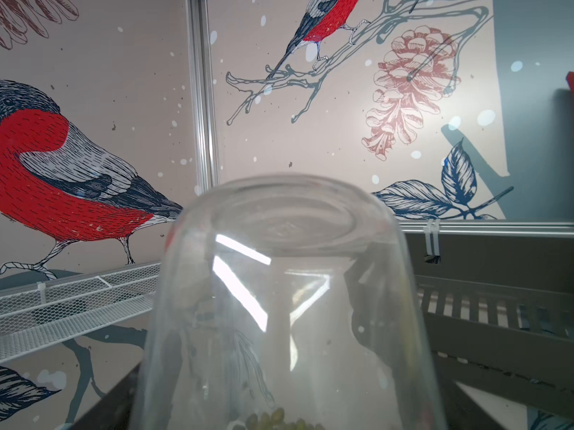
Which one is more in the foreground, pixel (211, 59) or pixel (153, 379)?
Pixel (153, 379)
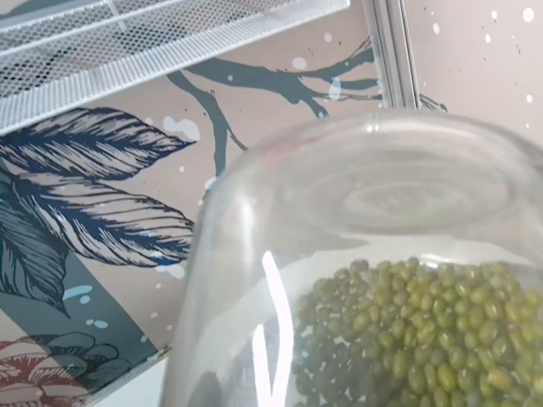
Which one is more in the foreground, pixel (306, 18) or pixel (103, 244)?
Pixel (306, 18)
